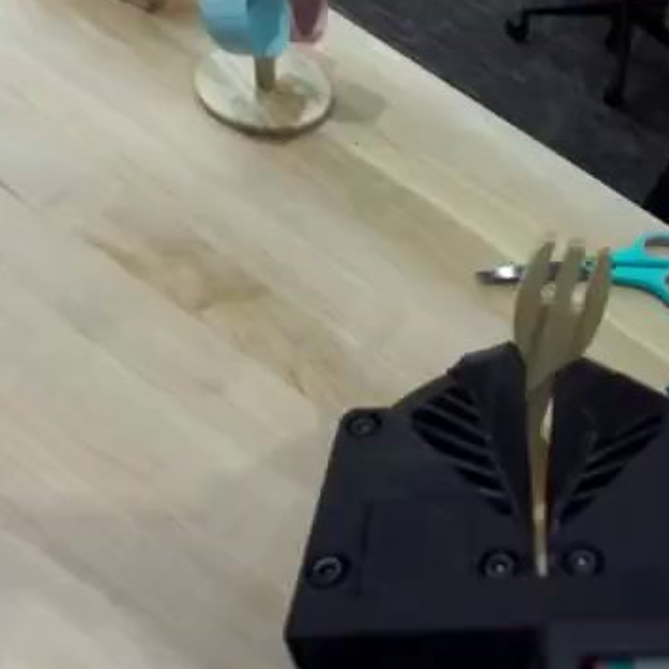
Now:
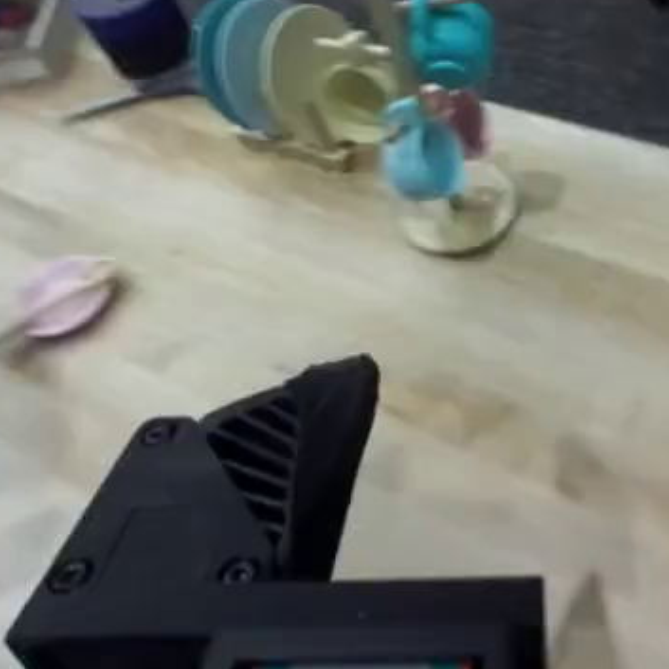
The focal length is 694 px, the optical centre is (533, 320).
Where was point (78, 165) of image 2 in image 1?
out of view
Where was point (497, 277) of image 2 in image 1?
[287, 165]
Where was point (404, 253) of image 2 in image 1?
[190, 109]
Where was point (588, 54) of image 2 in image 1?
[436, 55]
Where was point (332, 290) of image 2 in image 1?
[89, 118]
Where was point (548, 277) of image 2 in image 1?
[341, 183]
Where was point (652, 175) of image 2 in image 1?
[470, 129]
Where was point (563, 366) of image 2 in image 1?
[331, 267]
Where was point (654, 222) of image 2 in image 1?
[459, 169]
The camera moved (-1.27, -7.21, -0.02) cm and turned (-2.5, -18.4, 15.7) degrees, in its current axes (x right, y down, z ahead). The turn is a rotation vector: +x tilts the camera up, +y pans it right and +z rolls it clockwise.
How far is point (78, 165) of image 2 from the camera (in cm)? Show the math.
Match in image 1: out of view, so can't triangulate
Depth: about 67.0 cm
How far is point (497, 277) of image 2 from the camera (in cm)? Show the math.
Match in image 1: (287, 165)
Lens distortion: small
Without the rotation = (287, 165) rotated by (2.5, 18.4, -15.7) degrees = (482, 183)
Shift in y = 183 - 277 = -94 px
Pixels from centre = 183 - 320 = -137 px
Depth = (focal length * move down - pixels from centre * move ahead) / shift = (694 * (-7.21) - (-137) * (-0.02)) / (-94) = (-5003.74 - 2.74) / (-94) = -5006.48 / (-94) = 53.3 cm
